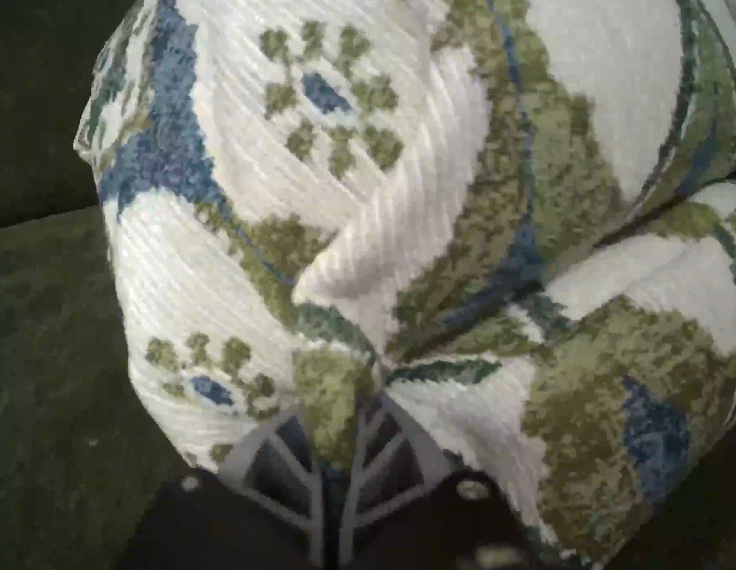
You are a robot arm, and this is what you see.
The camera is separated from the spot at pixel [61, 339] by 17.9 cm.
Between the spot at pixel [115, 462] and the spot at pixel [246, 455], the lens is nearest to the spot at pixel [246, 455].
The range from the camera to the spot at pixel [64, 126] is 40.4 cm.
